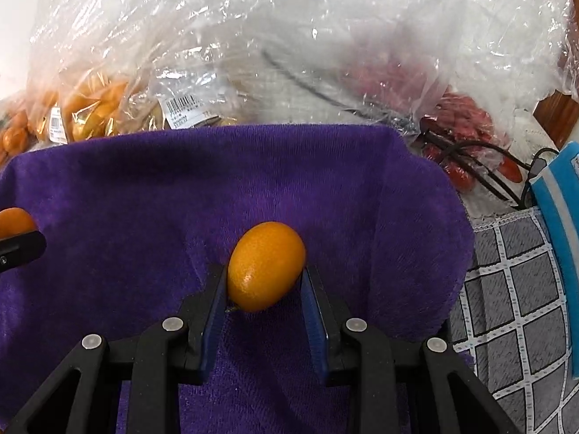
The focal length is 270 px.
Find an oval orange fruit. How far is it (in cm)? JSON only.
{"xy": [267, 261], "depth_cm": 10.8}
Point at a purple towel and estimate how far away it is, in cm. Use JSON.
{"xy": [135, 215], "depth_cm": 16.3}
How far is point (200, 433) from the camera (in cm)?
9.0
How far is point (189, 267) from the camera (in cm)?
14.0
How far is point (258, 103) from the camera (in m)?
0.175
